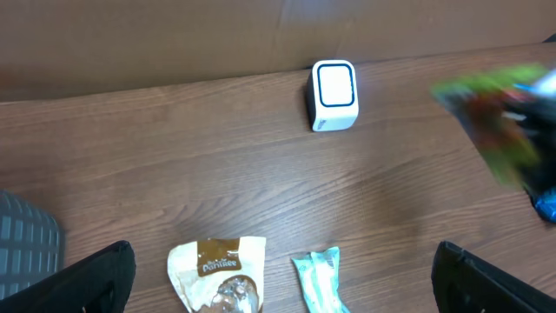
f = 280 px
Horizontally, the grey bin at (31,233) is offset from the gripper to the left.
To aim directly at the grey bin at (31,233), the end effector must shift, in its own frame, down.
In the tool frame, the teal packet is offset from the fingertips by 64 millimetres right, 311 millimetres down and 282 millimetres forward.
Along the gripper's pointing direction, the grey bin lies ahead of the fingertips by 208 millimetres.
